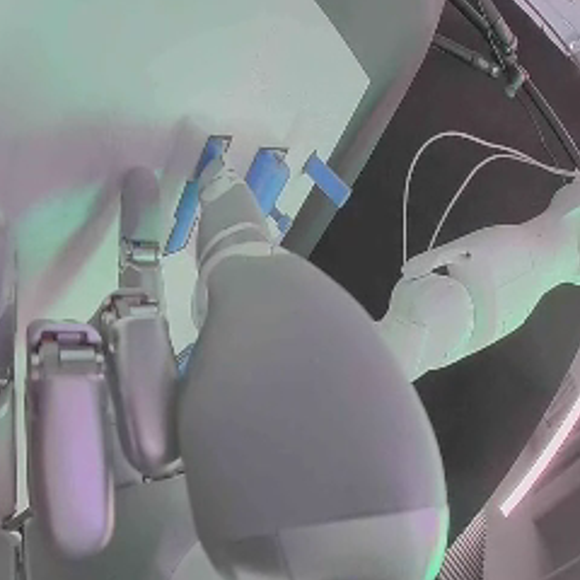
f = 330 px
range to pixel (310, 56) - 0.179 meters
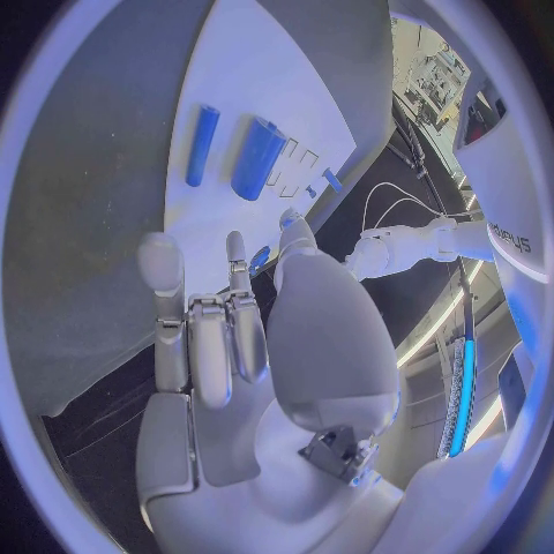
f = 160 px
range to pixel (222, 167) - 0.130 meters
